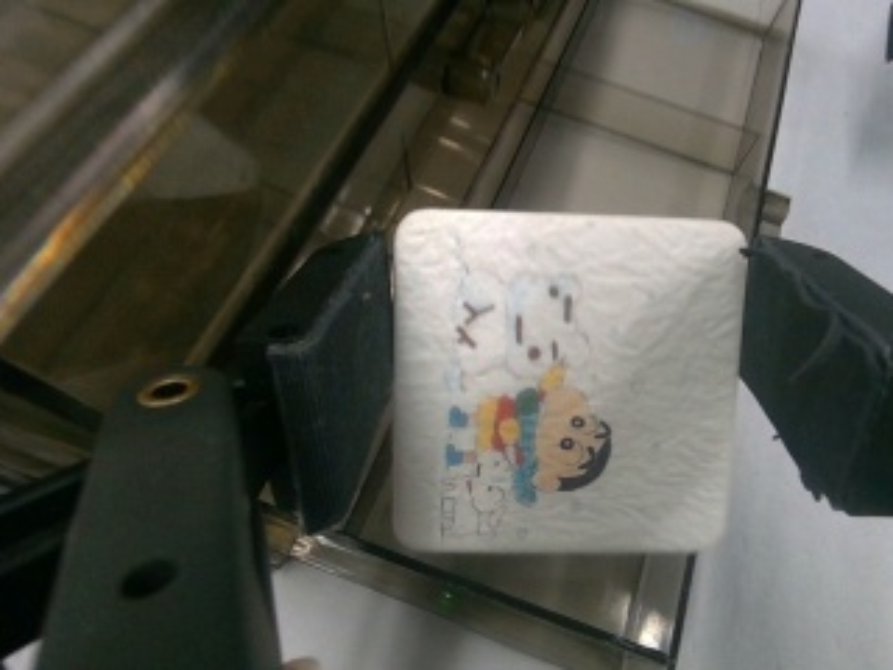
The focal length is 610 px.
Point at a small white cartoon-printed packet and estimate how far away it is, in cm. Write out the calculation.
Pixel: (570, 311)
Edge pixels: (397, 381), (738, 381)
Apparent span = 738 - 397 = 341 px
Actual span ≈ 5.1 cm
Distance = focal length · actual span / apparent span = 610 · 5.1 / 341 = 9.1 cm
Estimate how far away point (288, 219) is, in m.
0.090
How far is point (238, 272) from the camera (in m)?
0.083
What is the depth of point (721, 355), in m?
0.091
